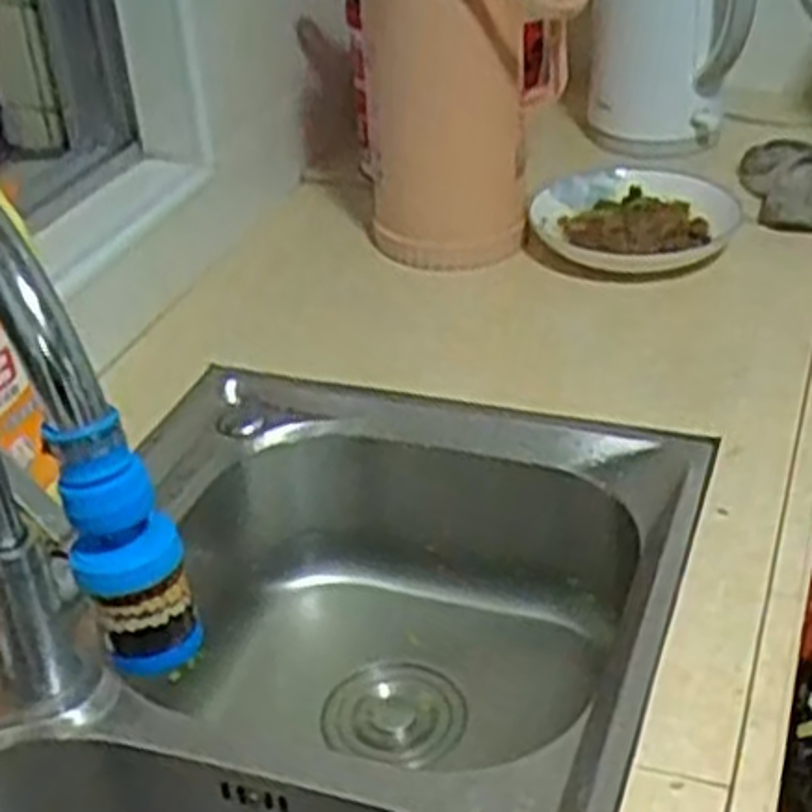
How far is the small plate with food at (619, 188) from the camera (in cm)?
123.8
